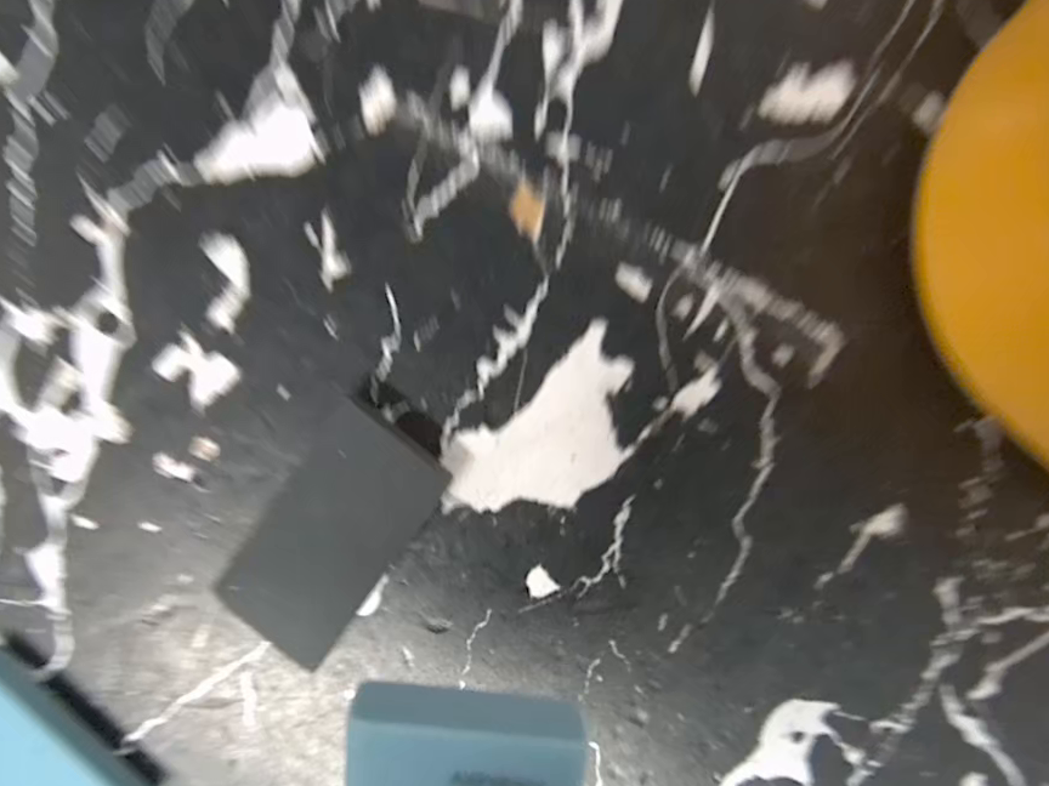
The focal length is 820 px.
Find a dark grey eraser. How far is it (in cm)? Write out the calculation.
Location: (341, 517)
Edges: (257, 630), (404, 434)
Span in the image = sqrt((404 - 257)**2 + (630 - 434)**2) = 245 px
True span ~ 4.5 cm
Depth = focal length * true span / span in the image = 820 * 4.5 / 245 = 15.1 cm
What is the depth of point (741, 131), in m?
0.148
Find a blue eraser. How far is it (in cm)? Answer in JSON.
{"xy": [463, 765], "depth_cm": 7.9}
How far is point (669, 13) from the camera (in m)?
0.147
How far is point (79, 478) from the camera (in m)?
0.163
